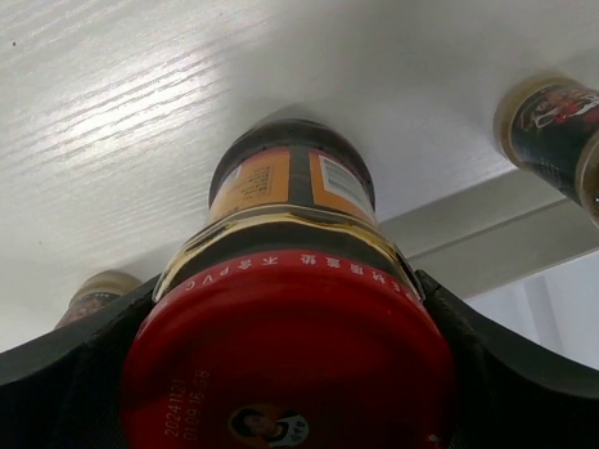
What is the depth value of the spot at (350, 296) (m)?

The spot at (350, 296) sits about 0.086 m away.

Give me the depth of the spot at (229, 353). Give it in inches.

Estimated at 3.5 in.

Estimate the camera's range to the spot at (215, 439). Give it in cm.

I'd estimate 9.5 cm.

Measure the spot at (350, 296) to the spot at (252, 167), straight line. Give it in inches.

About 3.1 in.

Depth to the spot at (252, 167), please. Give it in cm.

About 15.5 cm.

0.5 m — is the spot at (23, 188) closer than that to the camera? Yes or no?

yes

